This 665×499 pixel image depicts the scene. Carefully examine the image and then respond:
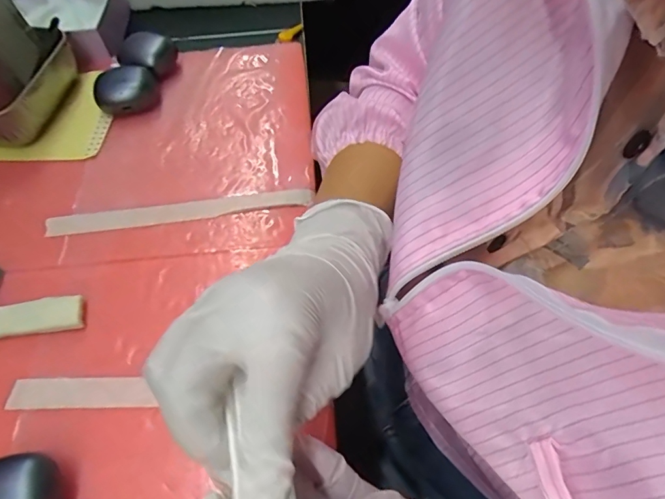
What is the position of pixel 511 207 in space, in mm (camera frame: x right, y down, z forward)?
(82, -19, 196)

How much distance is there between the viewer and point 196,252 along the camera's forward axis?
336mm

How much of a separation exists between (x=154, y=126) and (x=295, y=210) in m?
0.175

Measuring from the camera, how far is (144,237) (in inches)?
13.58

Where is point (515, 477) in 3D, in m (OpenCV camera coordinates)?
(0.071, 0.088, 0.165)

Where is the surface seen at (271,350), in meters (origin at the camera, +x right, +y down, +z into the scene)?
(-0.022, 0.036, 0.155)

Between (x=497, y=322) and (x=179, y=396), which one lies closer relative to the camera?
(x=179, y=396)

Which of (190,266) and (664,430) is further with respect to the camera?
(190,266)

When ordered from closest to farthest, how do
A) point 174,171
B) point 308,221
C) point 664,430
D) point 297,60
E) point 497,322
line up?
point 664,430
point 497,322
point 308,221
point 174,171
point 297,60

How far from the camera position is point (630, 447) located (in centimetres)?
13.4

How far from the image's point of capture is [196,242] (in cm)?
34.0

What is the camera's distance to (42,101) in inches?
15.28

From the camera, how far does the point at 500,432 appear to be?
0.551 feet

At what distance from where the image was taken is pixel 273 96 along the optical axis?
0.440m

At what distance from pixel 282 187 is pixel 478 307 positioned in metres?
0.235

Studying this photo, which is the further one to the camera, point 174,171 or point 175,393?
point 174,171

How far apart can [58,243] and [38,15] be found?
0.289 m

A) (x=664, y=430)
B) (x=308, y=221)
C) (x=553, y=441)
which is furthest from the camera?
(x=308, y=221)

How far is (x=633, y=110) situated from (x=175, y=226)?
30.9cm

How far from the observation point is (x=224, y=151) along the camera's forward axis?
397 millimetres

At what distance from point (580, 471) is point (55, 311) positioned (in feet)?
1.056

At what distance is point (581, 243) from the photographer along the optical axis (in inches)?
7.45

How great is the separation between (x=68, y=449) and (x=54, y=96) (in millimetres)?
316
